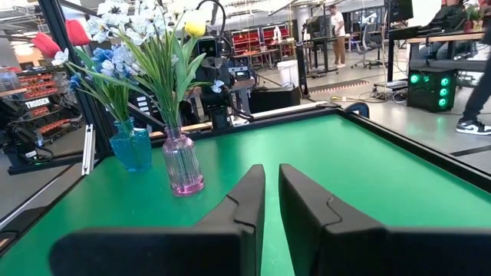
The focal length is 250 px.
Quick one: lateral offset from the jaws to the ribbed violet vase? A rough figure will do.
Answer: Something like 12 cm left.
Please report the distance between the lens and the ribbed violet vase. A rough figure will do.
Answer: It's about 46 cm away.
